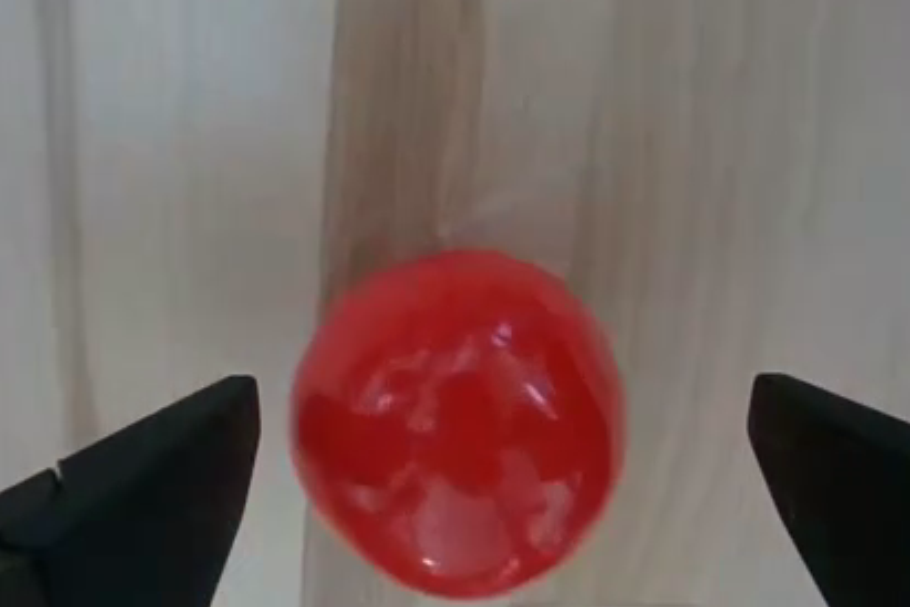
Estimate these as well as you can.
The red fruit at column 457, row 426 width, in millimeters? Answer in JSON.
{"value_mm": 48}
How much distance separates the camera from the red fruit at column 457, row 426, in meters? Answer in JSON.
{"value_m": 0.094}
